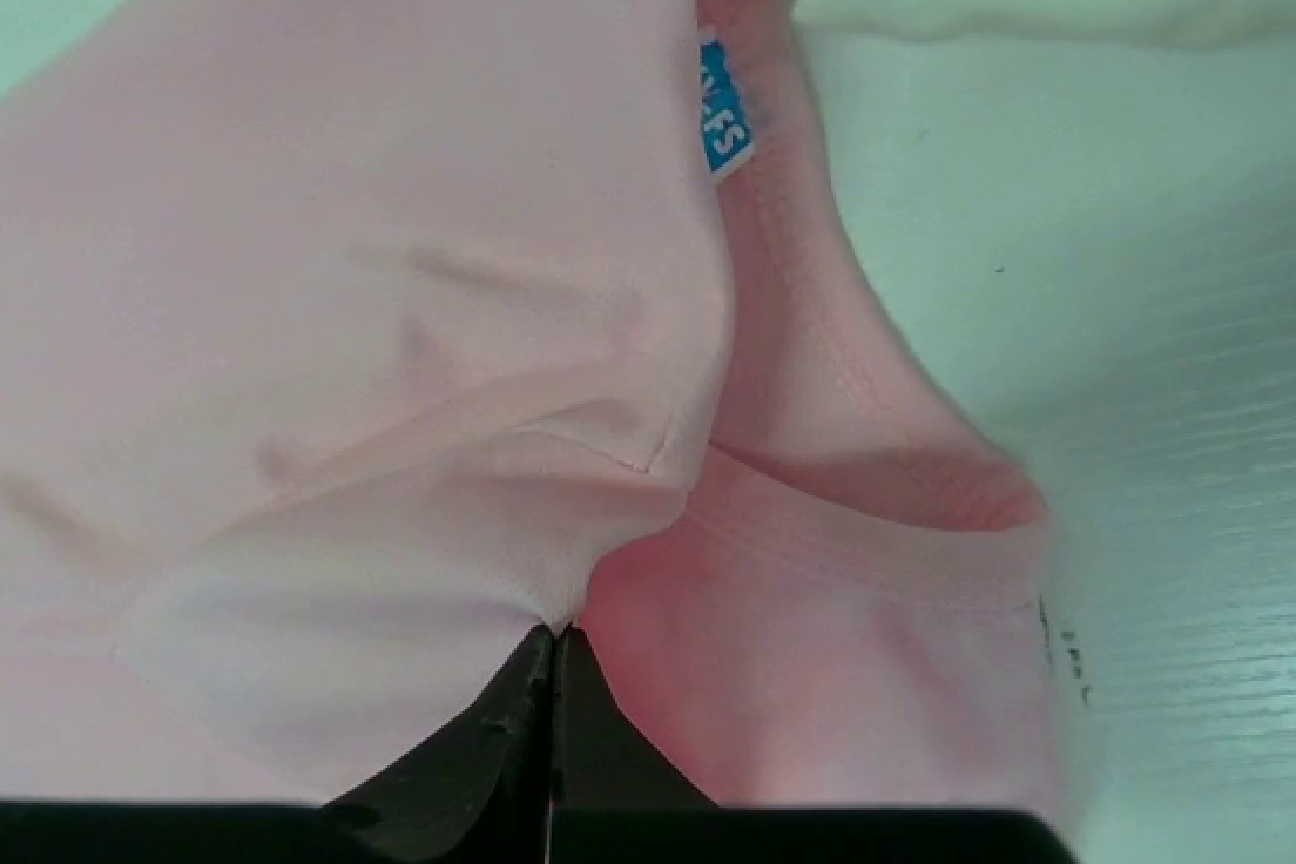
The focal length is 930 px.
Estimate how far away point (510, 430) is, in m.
0.186
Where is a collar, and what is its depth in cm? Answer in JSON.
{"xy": [855, 480], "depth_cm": 16.6}
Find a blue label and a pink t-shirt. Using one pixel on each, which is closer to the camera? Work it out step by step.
Blue label: pixel (726, 135), depth ≈ 15.4 cm
Pink t-shirt: pixel (292, 374), depth ≈ 21.0 cm
Comparison: 15.4 < 21.0
Closer: blue label
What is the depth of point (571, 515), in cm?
18.0
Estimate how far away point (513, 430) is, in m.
0.186
